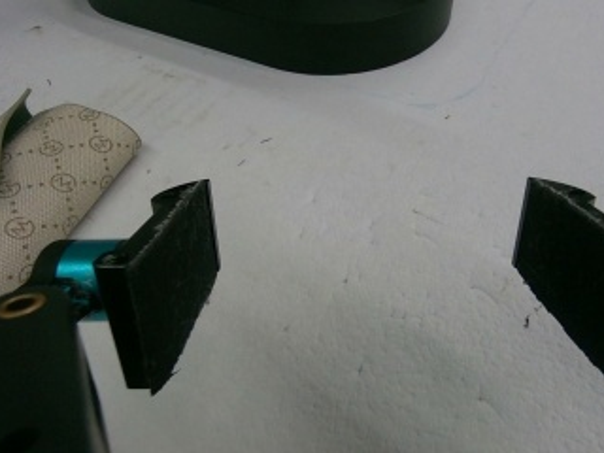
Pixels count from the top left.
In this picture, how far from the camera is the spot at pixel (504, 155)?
0.181 m
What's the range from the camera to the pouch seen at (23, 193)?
0.164 m
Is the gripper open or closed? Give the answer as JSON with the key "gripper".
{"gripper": "open"}
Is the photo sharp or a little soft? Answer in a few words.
A little soft and grainy
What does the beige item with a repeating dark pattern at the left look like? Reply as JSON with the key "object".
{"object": "patterned fabric or a pouch"}
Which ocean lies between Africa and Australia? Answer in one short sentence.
The Indian Ocean lies between Africa and Australia.
